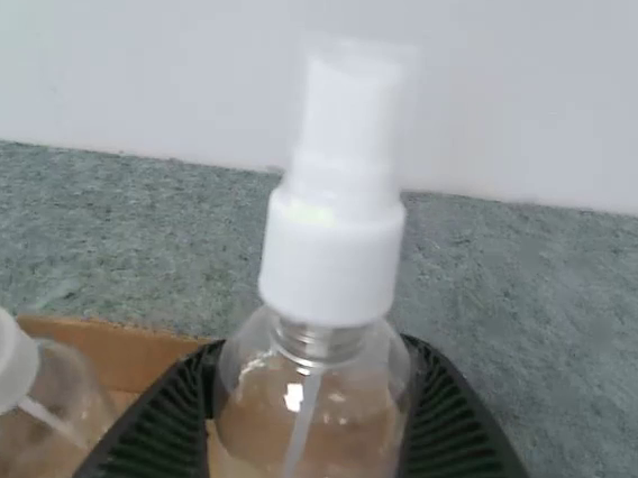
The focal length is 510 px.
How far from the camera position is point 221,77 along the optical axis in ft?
1.311

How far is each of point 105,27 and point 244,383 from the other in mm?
352

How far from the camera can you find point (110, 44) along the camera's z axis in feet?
1.257

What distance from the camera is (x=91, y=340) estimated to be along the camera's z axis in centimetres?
27.0

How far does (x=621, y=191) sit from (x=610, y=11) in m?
0.165

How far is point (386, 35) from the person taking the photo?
362mm

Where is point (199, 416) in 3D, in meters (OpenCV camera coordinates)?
(-0.023, 0.034, 0.098)

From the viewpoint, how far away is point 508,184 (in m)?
0.454

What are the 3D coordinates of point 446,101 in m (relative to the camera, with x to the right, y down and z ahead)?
(0.099, -0.107, 0.395)

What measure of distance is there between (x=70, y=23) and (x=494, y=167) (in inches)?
13.83

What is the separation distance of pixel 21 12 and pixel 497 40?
337mm

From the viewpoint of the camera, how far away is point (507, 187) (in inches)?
17.98

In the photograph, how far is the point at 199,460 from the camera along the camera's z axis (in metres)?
0.089

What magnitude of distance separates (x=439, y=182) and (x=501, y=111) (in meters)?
0.083

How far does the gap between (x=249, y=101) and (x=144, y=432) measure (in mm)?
355

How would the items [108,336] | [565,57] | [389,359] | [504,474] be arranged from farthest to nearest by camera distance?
[565,57] → [108,336] → [389,359] → [504,474]

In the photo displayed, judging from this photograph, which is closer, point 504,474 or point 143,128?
point 504,474

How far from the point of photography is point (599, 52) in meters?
0.363

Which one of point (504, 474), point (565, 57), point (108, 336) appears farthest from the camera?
point (565, 57)

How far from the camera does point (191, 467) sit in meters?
0.087

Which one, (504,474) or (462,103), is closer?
(504,474)

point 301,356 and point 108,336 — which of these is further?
point 108,336

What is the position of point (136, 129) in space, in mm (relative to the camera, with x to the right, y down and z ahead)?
(-155, -93, 438)
